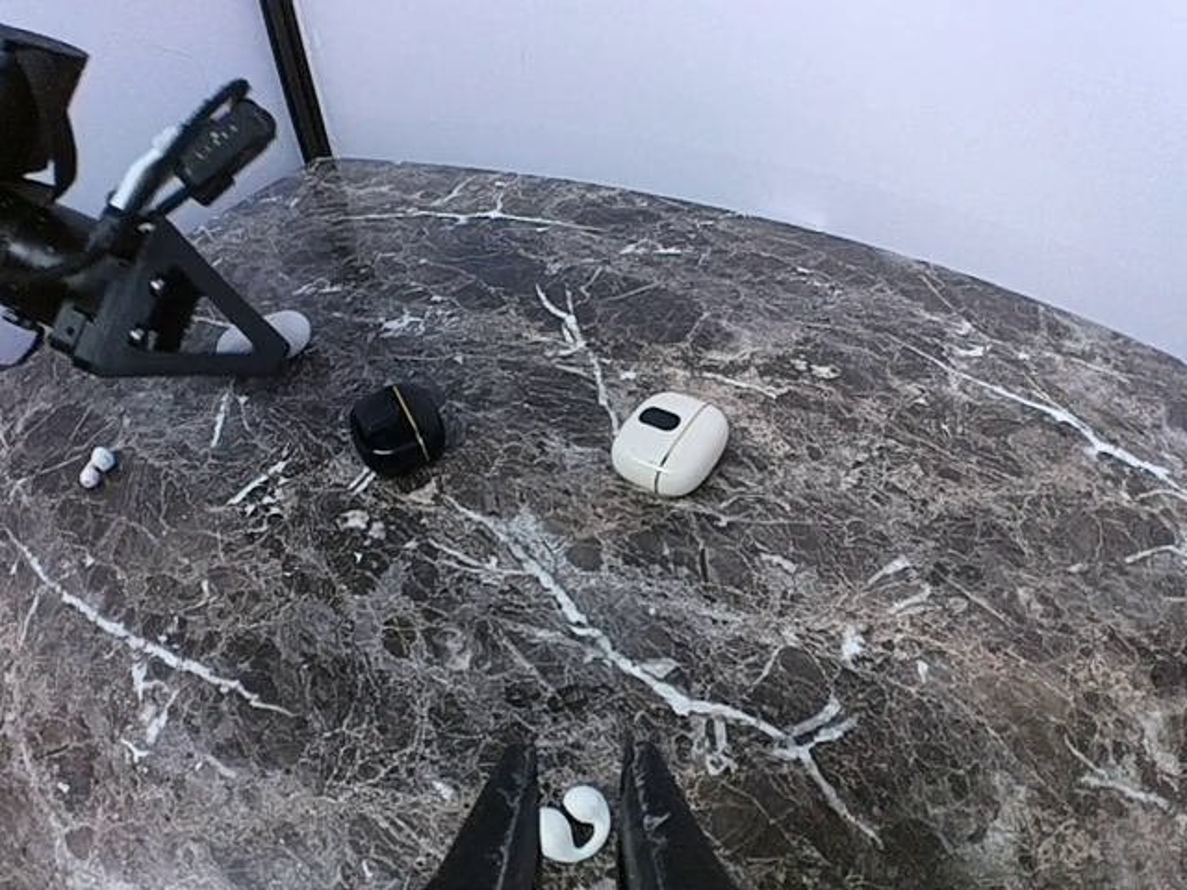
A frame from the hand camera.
- Across, is the white charging case at (670,444) bigger than 6.8 centimeters?
- no
- How far does the camera sit from the white charging case at (670,444) (centimetres)?
- 27.1 centimeters
- Calculate the distance from the white earbud at (583,801) to the white charging case at (670,444). Use centimetres.
- 15.0 centimeters
